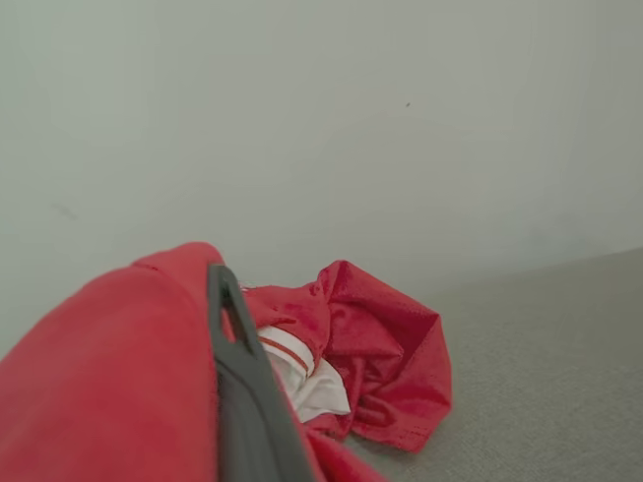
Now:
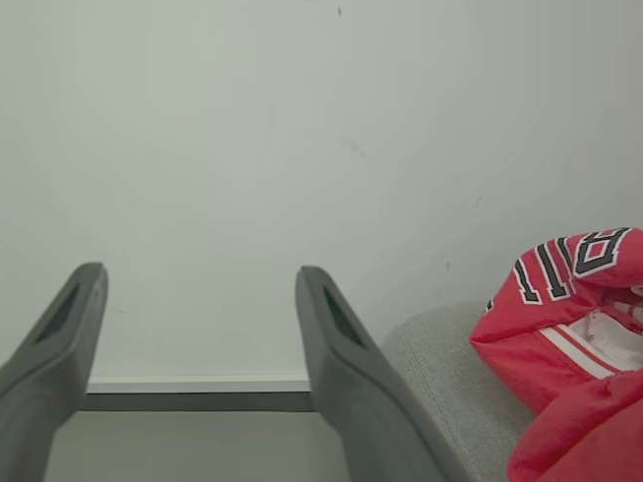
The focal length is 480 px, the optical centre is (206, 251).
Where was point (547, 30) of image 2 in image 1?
[212, 111]
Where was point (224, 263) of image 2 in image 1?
out of view
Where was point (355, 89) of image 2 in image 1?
[52, 159]
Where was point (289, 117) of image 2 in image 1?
out of view
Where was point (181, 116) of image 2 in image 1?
out of view
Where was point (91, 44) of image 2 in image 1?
out of view
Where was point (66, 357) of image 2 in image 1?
on the gripper
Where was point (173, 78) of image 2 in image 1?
out of view
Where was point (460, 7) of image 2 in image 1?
[137, 89]
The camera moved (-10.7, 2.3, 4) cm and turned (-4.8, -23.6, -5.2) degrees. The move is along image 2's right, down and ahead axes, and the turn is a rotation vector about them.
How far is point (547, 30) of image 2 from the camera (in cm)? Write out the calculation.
In image 1: (212, 111)
Lens distortion: too large to triangulate
Estimated depth ≈ 52.9 cm
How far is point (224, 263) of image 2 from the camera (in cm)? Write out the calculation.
In image 1: out of view, so can't triangulate
Estimated depth ≈ 69.7 cm
